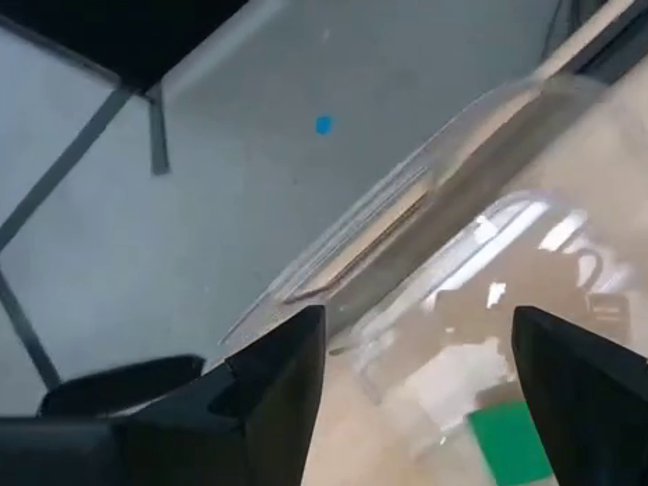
the green block offset left or right (cm)	right: 4.7
the green block z-depth (cm)	20.5
